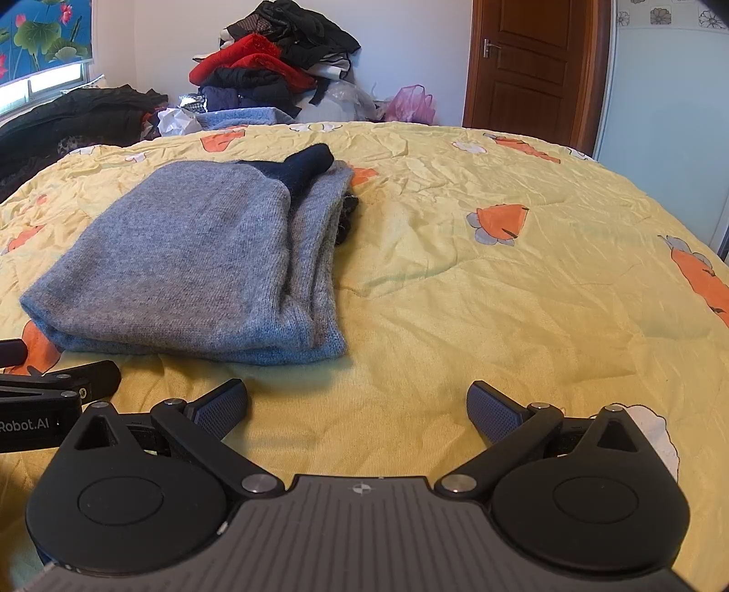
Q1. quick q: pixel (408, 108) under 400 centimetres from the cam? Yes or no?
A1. yes

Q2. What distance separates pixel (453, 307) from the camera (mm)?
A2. 192 millimetres

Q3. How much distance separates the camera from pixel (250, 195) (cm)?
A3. 22.6 centimetres

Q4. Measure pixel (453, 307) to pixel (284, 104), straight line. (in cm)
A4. 175.5 centimetres

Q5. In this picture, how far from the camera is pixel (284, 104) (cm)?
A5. 152.2 centimetres

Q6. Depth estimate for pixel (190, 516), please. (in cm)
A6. 4.3 centimetres

